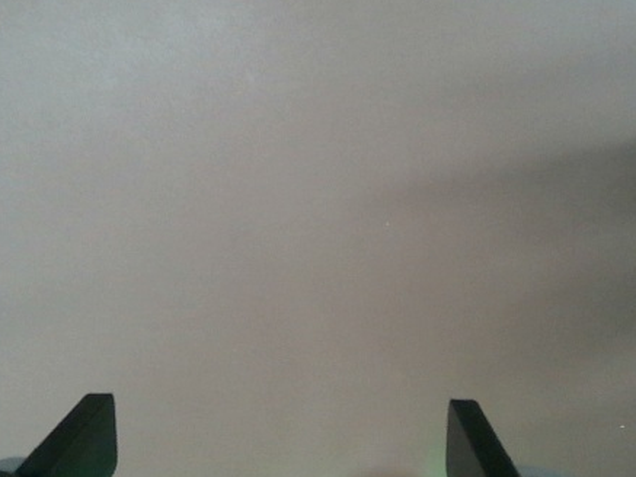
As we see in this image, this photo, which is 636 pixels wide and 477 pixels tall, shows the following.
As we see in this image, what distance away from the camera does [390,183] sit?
1.936 ft

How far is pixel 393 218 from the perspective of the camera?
60.2 centimetres

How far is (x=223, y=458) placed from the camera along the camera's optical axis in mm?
704

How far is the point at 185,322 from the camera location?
64.7cm

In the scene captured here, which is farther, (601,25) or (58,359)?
(58,359)

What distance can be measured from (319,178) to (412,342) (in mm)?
218

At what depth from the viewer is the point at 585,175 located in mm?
582

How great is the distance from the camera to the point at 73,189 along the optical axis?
601 mm

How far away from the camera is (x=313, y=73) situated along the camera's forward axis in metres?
0.557

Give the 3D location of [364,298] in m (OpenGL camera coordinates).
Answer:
(0.052, -0.067, -0.632)

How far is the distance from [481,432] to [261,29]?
1.614 feet

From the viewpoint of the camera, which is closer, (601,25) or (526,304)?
(601,25)

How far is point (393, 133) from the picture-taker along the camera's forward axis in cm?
57.3

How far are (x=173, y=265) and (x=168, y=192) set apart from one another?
0.083m

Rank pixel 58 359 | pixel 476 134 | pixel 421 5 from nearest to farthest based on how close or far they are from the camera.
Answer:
pixel 421 5 → pixel 476 134 → pixel 58 359

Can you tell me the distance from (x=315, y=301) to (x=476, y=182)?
0.218 metres

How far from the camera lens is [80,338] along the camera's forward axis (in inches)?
25.87

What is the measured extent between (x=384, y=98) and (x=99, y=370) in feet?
1.487

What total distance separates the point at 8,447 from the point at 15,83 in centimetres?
44.9

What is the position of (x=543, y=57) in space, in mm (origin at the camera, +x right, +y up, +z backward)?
(222, 178, -547)

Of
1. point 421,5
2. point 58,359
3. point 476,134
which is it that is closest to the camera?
point 421,5

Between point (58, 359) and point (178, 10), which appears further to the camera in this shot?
point (58, 359)

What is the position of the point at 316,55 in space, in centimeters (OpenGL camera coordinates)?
(-0.2, 18.1, -55.1)
